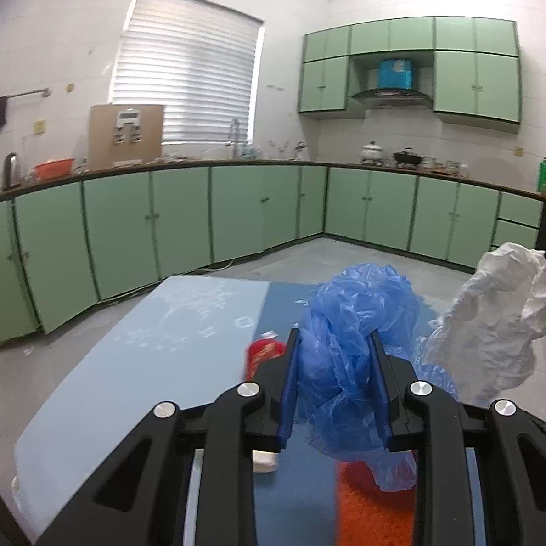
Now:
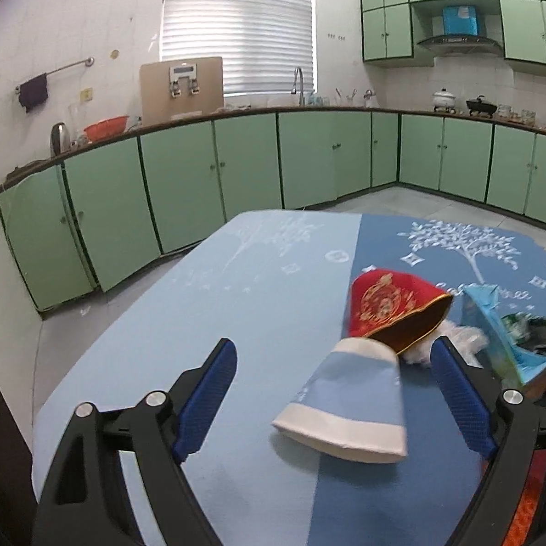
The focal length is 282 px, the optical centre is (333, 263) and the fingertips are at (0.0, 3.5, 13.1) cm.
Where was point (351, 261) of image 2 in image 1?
[255, 327]
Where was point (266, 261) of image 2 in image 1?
[189, 324]
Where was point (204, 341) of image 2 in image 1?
[143, 397]
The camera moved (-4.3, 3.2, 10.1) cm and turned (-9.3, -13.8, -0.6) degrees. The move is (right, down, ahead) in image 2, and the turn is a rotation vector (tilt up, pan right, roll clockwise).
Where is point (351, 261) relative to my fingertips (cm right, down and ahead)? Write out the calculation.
In image 1: (255, 327)
Lens distortion: too large to triangulate
Depth by eye ≈ 37.6 cm
Right of the camera ≈ 2.4 cm
Down from the camera ≈ -0.1 cm
From the fingertips = (right, down, depth) − fingertips = (2.4, -0.1, 37.6) − (0.0, 3.5, 13.1) = (2.4, -3.6, 24.5) cm
Between the fingers? no
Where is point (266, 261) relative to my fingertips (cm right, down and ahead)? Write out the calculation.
In image 1: (189, 324)
Lens distortion: too large to triangulate
Depth by eye ≈ 38.0 cm
Right of the camera ≈ -9.3 cm
Down from the camera ≈ -0.1 cm
From the fingertips = (right, down, depth) − fingertips = (-9.3, -0.1, 38.0) − (0.0, 3.5, 13.1) = (-9.3, -3.6, 24.9) cm
Between the fingers? no
